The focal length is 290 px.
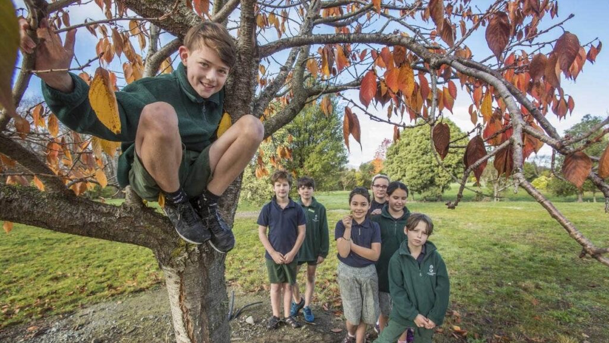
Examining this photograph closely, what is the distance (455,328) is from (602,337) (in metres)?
1.54

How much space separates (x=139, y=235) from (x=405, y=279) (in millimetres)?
2093

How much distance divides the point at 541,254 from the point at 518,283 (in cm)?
227

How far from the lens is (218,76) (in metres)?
1.48

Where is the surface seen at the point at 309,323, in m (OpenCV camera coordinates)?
(0.06, 1.76, 3.36)

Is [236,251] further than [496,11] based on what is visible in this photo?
Yes

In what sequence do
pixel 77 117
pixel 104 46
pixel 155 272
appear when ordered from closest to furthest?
pixel 77 117 < pixel 104 46 < pixel 155 272

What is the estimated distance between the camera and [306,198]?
12.4ft

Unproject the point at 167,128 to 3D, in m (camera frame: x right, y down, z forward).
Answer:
(-0.54, -0.17, 1.15)

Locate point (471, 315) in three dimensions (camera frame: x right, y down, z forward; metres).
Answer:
(2.05, 1.77, 3.56)

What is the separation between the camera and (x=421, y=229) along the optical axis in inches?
99.5

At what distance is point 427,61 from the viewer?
1.38m

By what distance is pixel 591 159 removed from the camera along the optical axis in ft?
2.48

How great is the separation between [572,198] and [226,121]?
978 inches

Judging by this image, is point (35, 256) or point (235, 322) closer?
point (235, 322)

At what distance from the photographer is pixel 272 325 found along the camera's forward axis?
322 cm

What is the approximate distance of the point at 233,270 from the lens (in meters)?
5.23

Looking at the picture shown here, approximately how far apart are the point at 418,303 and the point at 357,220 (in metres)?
0.91

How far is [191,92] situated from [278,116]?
0.66m

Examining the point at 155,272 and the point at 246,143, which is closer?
the point at 246,143

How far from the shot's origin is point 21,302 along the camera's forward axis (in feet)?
13.3

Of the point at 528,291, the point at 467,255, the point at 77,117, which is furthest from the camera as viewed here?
the point at 467,255

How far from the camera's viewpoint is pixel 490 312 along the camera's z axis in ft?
12.0
